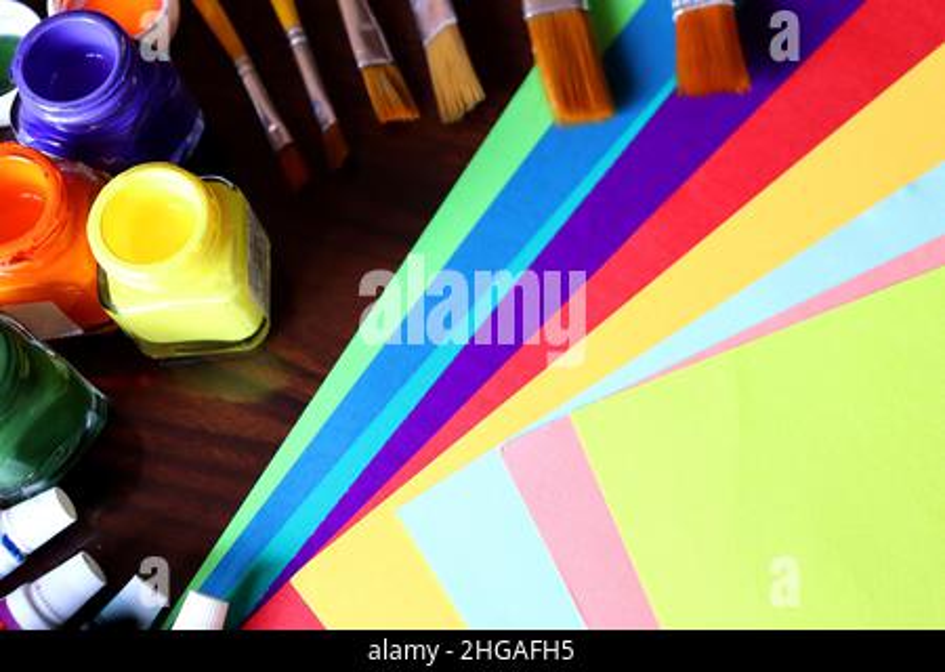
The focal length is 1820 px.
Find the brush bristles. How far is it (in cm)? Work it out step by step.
Pixel: (570, 68)
Endpoints: (551, 13), (589, 120)
Size in pixels = sqrt((589 - 551)^2 + (120 - 13)^2) = 114 px
Actual size ≈ 2.7 cm
Distance from the camera = focal length * actual size / size in pixels = 1820 * 2.7 / 114 = 43.1 cm
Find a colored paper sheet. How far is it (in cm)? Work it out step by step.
Pixel: (578, 528)
Endpoints: (532, 433), (628, 628)
Size in pixels = sqrt((628 - 532)^2 + (628 - 433)^2) = 217 px
Actual size ≈ 4.9 cm
Distance from the camera = focal length * actual size / size in pixels = 1820 * 4.9 / 217 = 41.1 cm
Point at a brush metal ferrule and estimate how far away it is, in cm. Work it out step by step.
Pixel: (311, 78)
Endpoints: (292, 28), (330, 127)
Size in pixels = sqrt((330 - 292)^2 + (127 - 28)^2) = 106 px
Actual size ≈ 2.5 cm
Distance from the camera = focal length * actual size / size in pixels = 1820 * 2.5 / 106 = 42.9 cm
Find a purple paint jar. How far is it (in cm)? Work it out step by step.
Pixel: (99, 97)
Endpoints: (15, 57), (196, 143)
Size in pixels = sqrt((196 - 15)^2 + (143 - 57)^2) = 200 px
Actual size ≈ 4.4 cm
Distance from the camera = focal length * actual size / size in pixels = 1820 * 4.4 / 200 = 40.0 cm
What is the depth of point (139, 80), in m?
0.401
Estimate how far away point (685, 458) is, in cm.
41.1
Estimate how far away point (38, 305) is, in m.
0.405
